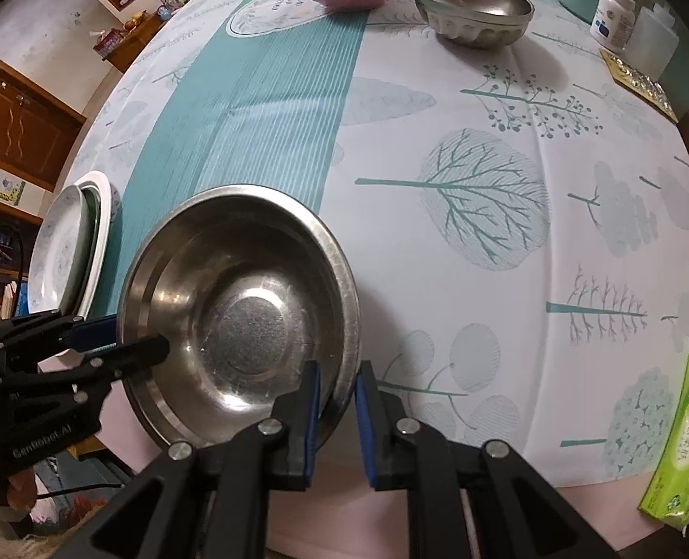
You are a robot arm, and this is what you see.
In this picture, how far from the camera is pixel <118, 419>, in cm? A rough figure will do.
18

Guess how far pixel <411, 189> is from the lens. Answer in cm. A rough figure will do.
17

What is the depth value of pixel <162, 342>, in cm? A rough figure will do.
14

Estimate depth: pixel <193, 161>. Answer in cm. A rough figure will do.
22

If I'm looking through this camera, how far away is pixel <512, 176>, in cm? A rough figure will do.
16

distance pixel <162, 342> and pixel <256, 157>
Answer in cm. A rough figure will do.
14

